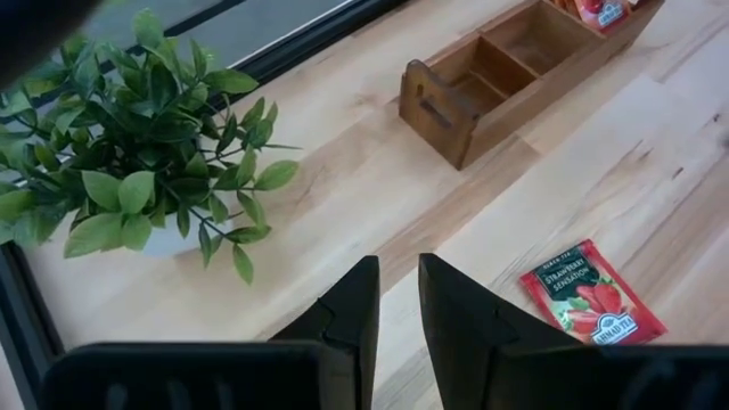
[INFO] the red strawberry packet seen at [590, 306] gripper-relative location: right by 0.143m, down by 0.094m, forward by 0.117m
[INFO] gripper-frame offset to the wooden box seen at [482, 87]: right by 0.094m, up by 0.045m, forward by 0.257m
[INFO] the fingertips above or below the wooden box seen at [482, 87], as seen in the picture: below
